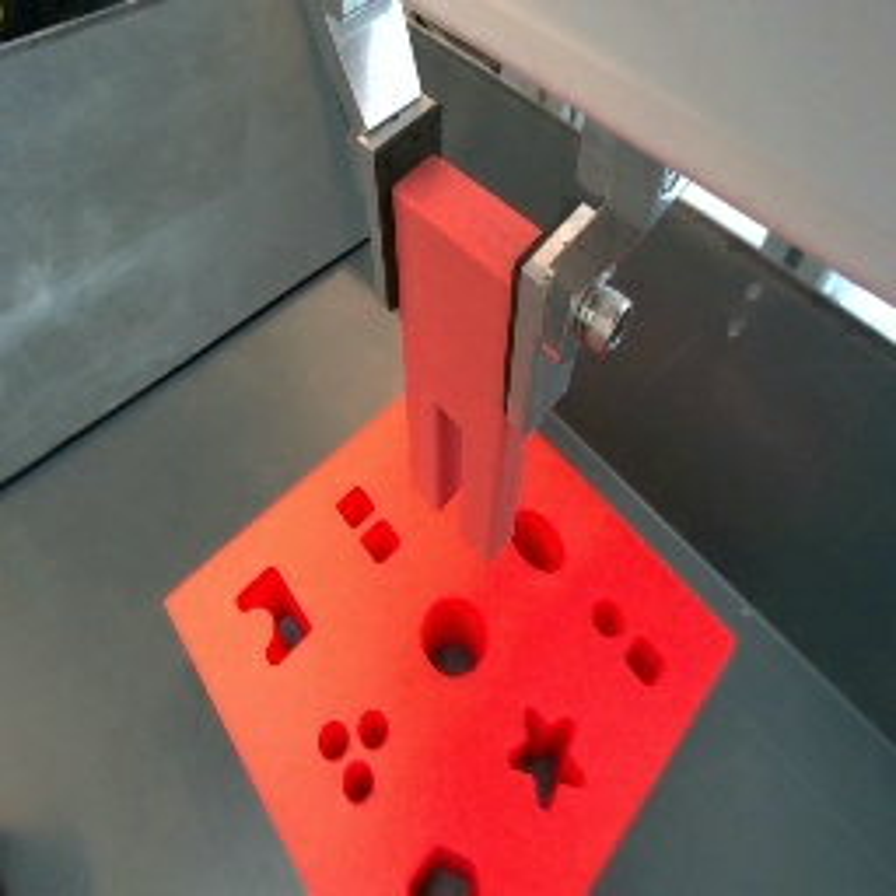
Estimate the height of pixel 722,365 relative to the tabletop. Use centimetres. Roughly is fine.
9 cm
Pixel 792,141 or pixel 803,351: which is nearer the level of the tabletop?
pixel 803,351
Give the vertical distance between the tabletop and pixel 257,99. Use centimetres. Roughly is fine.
9 cm
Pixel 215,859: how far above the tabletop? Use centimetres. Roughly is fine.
0 cm
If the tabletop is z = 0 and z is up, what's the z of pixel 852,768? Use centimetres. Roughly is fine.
0 cm
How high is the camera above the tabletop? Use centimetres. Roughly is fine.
33 cm
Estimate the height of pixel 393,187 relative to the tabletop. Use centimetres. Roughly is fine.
26 cm
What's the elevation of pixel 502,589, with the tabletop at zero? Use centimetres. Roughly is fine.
5 cm
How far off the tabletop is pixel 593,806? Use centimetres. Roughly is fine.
5 cm
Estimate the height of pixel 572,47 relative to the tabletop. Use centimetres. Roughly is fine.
30 cm
